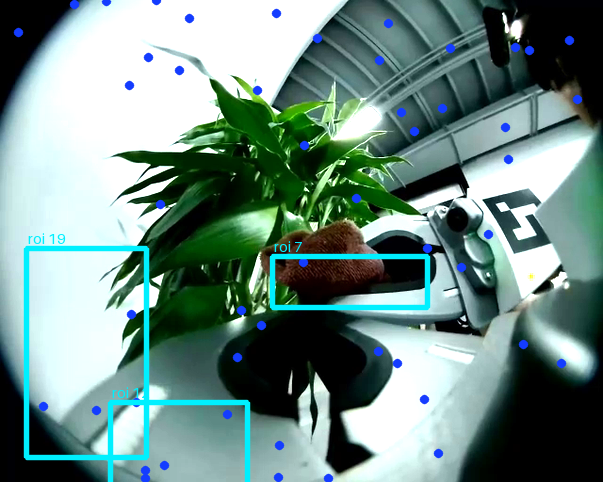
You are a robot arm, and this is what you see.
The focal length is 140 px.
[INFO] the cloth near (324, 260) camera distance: 6.6 cm
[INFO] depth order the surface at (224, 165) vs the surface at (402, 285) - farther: the surface at (224, 165)
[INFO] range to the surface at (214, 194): 16.8 cm
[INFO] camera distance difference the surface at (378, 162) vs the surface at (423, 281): 16.0 cm
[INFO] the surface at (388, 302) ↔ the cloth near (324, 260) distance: 5.4 cm
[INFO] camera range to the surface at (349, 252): 7.2 cm
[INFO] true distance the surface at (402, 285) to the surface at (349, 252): 5.1 cm
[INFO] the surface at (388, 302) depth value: 7.7 cm
